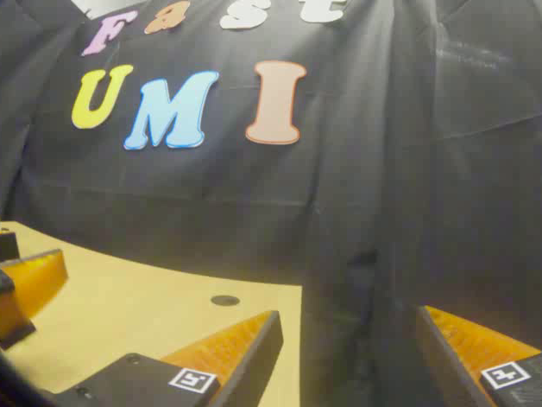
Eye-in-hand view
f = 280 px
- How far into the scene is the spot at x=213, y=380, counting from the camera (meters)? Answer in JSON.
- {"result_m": 0.074}
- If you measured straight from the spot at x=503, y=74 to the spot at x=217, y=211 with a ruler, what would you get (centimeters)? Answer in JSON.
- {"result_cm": 84.4}
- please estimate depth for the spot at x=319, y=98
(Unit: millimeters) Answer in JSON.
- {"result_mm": 774}
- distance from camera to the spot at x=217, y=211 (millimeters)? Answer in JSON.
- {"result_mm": 787}
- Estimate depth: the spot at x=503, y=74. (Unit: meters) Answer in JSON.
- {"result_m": 0.436}
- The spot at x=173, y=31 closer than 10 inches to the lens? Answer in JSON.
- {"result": false}
